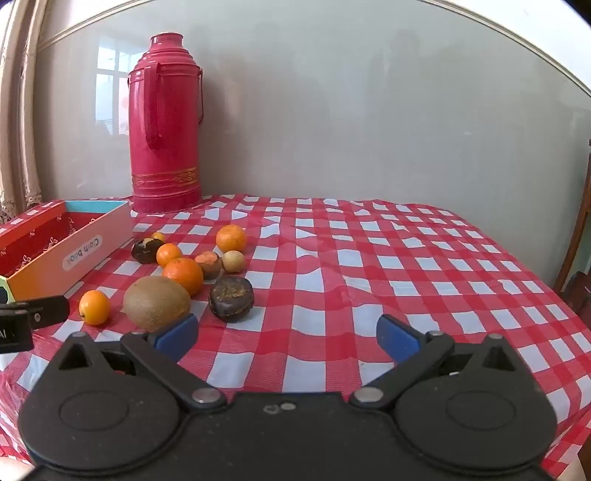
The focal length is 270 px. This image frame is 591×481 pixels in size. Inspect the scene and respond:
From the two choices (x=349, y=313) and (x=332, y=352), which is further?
(x=349, y=313)

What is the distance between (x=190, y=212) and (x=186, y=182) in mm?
61

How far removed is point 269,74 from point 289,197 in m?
0.283

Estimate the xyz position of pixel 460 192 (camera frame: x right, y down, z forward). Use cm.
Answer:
(42.9, -14.6, 58.2)

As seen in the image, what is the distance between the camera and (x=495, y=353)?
0.223ft

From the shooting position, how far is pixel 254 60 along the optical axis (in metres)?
0.487

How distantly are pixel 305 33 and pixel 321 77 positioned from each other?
11.3 cm

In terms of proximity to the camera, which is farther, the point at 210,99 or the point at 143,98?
the point at 210,99

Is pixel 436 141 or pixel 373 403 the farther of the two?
pixel 436 141

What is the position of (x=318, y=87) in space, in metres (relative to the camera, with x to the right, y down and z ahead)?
(0.063, -0.347, 0.509)

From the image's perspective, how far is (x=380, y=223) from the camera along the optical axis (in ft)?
1.526

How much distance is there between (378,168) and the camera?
0.577 meters

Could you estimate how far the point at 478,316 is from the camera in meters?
0.233

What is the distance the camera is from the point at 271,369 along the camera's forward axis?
18.2 centimetres

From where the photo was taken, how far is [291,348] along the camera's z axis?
0.203 meters

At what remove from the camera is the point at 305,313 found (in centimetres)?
24.5

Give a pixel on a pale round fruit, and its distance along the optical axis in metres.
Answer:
(234, 261), 0.297 metres

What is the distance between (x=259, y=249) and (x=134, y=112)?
35.5 cm
